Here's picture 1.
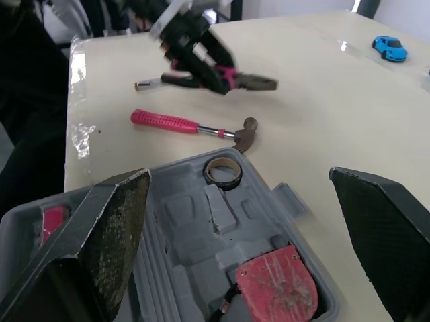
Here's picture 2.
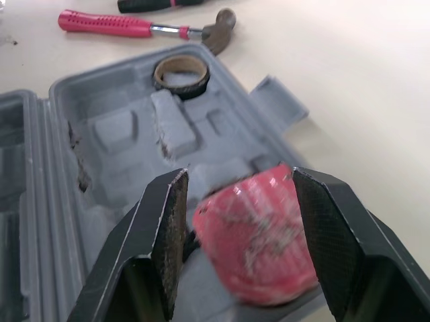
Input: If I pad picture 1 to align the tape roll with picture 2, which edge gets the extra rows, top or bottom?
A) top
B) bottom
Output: B
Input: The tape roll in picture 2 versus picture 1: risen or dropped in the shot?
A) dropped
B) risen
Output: B
